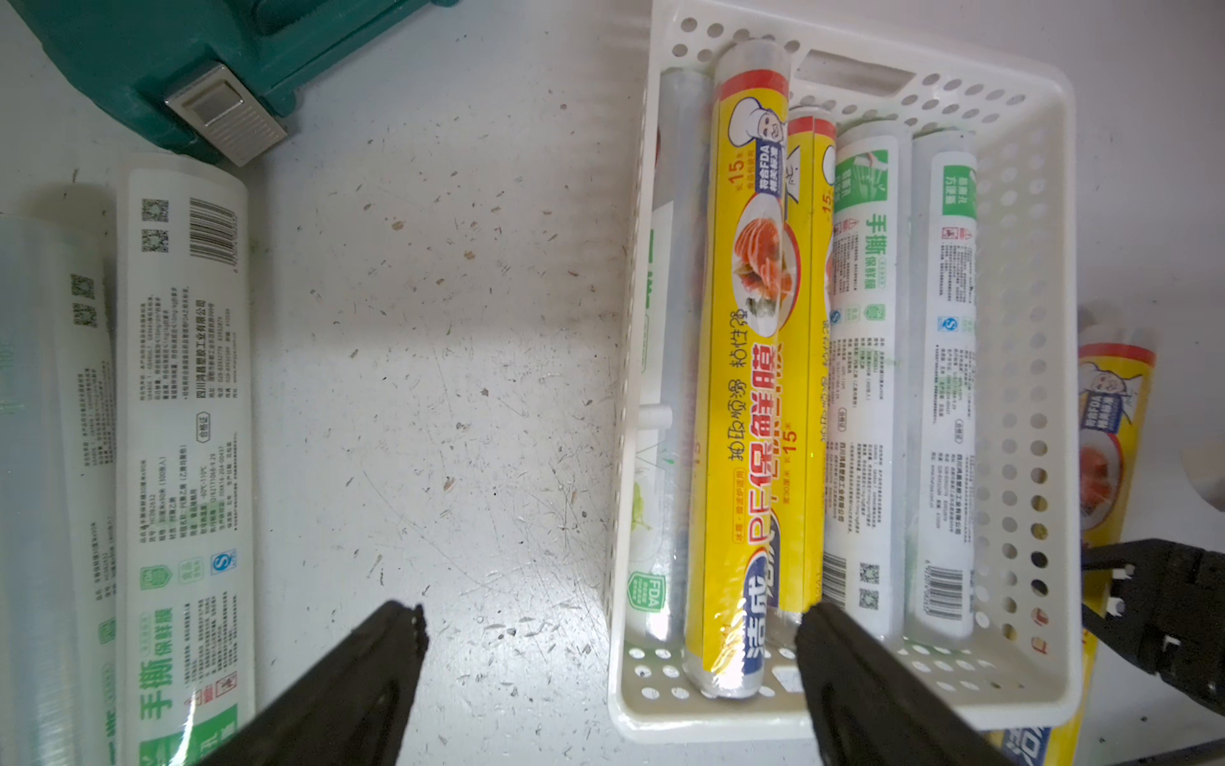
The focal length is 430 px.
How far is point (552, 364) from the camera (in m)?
0.271
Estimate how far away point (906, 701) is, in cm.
6.6
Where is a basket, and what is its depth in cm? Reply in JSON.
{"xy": [869, 70], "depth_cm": 24.8}
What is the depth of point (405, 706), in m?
0.092
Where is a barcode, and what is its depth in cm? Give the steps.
Position in the image: (214, 221)
Endpoints: (213, 203), (213, 260)
Size in the image = 260 − 203 = 57 px
Actual size ≈ 2.6 cm
Distance = focal length × actual size / size in the image = 430 × 2.6 / 57 = 19.6 cm
